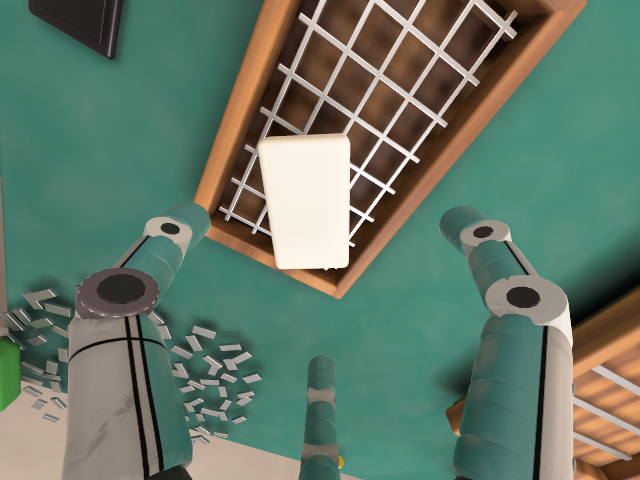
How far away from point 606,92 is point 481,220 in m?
0.220

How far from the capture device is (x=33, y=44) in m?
0.183

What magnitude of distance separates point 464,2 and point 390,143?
8.9cm

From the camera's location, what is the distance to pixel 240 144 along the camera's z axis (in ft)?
0.643

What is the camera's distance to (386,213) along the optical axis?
0.213 meters

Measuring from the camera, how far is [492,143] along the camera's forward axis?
0.679 ft

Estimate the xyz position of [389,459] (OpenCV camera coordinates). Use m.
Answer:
(0.138, 0.437, 0.490)

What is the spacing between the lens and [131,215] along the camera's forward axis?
0.248 metres

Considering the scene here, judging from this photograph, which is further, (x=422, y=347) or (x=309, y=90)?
(x=422, y=347)

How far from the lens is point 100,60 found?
0.186 m

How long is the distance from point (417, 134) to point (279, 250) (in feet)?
0.472

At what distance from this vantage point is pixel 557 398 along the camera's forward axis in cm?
4.3

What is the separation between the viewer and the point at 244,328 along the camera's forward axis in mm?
322

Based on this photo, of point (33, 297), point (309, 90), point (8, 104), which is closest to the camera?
point (309, 90)

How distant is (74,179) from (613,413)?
2.272 feet

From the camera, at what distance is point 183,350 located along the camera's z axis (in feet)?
1.082

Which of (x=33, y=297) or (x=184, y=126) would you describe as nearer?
(x=184, y=126)

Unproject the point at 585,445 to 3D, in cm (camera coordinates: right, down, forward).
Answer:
(40.4, 31.2, 37.5)

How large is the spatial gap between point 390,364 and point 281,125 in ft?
1.098

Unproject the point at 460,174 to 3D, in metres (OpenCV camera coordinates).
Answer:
(0.125, -0.058, 0.220)

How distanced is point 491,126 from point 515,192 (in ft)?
0.223

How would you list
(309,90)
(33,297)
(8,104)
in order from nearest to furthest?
(309,90) → (8,104) → (33,297)

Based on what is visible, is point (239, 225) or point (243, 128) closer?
point (243, 128)
